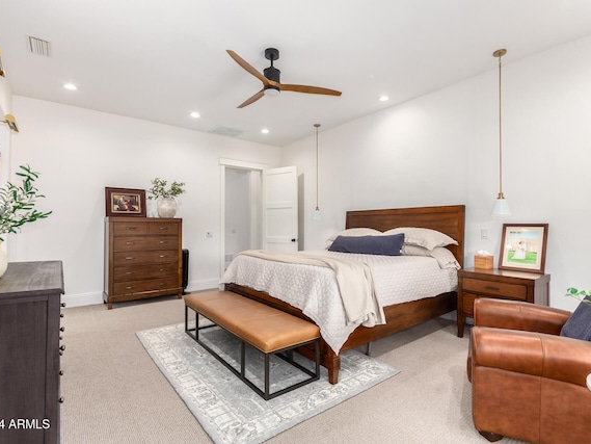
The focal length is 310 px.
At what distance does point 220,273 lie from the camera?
5773 mm

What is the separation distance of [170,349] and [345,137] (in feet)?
13.0

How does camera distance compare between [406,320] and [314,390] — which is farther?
[406,320]

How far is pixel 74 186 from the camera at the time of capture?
4.52m

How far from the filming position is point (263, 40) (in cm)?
280

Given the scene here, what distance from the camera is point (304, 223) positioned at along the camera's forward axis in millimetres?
5954

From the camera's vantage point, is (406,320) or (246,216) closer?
(406,320)

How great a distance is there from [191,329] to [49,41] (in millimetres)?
3073

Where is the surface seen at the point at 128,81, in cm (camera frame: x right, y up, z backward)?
(-196, 165, -370)

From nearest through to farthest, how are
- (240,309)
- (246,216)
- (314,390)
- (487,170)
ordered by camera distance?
(314,390) < (240,309) < (487,170) < (246,216)

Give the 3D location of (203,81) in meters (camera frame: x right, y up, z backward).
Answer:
(-1.08, 1.65, -3.66)

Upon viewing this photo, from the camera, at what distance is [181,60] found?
10.5 feet

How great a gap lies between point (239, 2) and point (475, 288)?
10.5ft

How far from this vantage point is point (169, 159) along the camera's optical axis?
17.4 ft

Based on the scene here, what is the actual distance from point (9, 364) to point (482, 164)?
4057mm

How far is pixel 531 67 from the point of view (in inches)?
119

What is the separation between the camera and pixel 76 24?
2661 millimetres

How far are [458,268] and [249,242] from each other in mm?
5347

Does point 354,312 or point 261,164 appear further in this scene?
point 261,164

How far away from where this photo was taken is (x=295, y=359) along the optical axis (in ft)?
8.76

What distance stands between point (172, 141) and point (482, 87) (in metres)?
4.63

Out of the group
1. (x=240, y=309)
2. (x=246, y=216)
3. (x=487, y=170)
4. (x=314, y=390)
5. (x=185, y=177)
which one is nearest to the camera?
(x=314, y=390)

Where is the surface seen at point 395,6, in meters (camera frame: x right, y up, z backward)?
(0.78, 1.67, -2.35)
